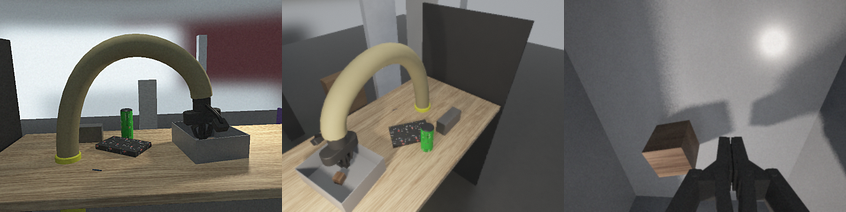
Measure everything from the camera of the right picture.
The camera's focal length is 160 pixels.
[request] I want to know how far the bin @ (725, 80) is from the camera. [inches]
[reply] 4.7
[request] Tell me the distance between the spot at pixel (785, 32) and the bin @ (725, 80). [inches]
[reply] 2.0
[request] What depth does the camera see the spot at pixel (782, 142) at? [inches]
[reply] 5.8
